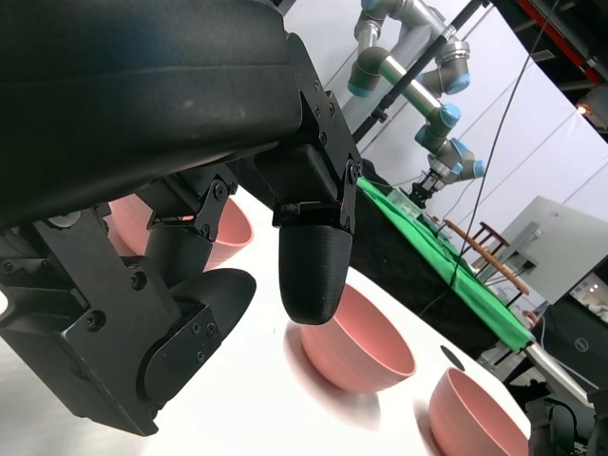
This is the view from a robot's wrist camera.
[request] Quick one: depth of point (225, 386)?
A: 371 millimetres
B: 240 millimetres
[reply] B
[request] I want to know how far point (369, 204) is from the camera.
A: 971 millimetres
B: 2095 millimetres
C: 4522 millimetres
[reply] A
[request] What depth does the camera see point (404, 110) at?
A: 935 millimetres
B: 1994 millimetres
[reply] B
[request] What is the distance between the camera and point (442, 68)?
A: 1733 millimetres
B: 3442 millimetres
[reply] A
[request] Which of point (278, 95) and point (34, 385) is at the front, depth-wise?
A: point (34, 385)
B: point (278, 95)
[reply] B
[request] Along the viewing direction, how far away is point (313, 241)?
A: 195 millimetres
B: 128 millimetres
[reply] B
